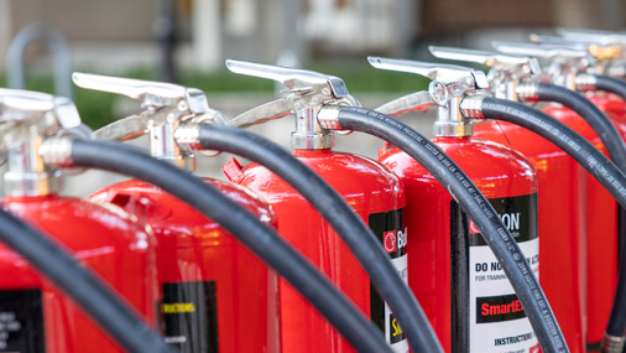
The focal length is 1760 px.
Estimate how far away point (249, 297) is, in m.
1.499
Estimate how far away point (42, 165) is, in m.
1.405
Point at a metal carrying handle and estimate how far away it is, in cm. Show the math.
Pixel: (146, 92)
Edge pixels: (72, 77), (208, 103)
Apparent size = sqrt((208 - 72)^2 + (103 - 77)^2) = 138 px
Real size ≈ 11.8 cm
Distance = focal length * real size / apparent size = 1760 * 11.8 / 138 = 150.5 cm
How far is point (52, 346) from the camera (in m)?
1.354
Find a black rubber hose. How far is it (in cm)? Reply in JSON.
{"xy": [297, 280], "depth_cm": 132.5}
